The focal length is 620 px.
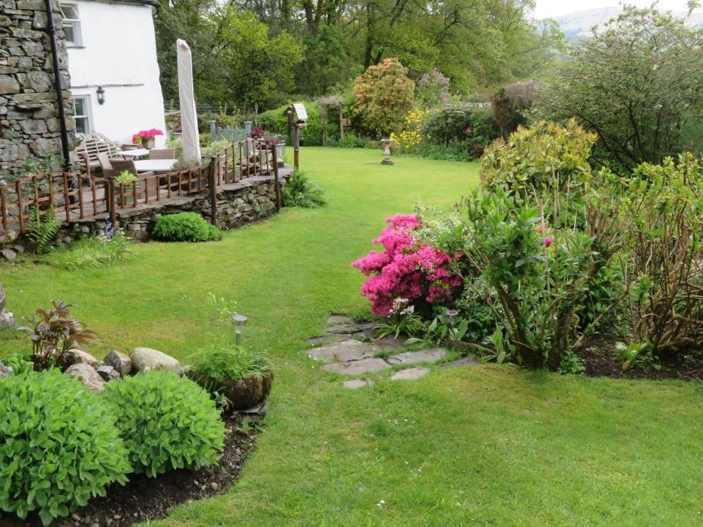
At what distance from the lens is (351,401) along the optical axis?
508 centimetres

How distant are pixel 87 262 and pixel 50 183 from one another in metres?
1.38

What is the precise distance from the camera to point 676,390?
5.25 metres

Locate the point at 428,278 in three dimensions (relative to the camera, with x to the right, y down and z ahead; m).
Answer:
(0.84, 0.16, 6.84)

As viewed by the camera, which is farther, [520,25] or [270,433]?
[520,25]

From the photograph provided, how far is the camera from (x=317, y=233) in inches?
454

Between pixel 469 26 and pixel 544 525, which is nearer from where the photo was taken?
pixel 544 525

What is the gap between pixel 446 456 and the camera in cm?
425

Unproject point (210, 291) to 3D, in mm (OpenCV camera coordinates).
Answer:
(-1807, 355, 7890)

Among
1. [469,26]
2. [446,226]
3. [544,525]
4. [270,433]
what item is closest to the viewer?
[544,525]

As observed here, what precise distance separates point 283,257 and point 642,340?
5539mm

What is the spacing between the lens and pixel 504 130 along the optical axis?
2211 cm

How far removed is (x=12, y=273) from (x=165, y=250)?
2435 mm

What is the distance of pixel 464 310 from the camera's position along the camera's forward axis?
6842 millimetres

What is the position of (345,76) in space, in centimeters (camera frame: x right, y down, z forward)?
(-34, -1091, 3615)

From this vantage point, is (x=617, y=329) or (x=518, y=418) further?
(x=617, y=329)

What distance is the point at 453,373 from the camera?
5534mm

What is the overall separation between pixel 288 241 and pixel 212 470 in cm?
713

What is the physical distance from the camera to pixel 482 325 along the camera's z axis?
6.56m

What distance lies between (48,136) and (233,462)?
780 centimetres

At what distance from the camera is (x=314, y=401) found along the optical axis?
5.08m

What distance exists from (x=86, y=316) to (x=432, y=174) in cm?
1383

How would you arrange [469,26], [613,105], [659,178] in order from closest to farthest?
1. [659,178]
2. [613,105]
3. [469,26]
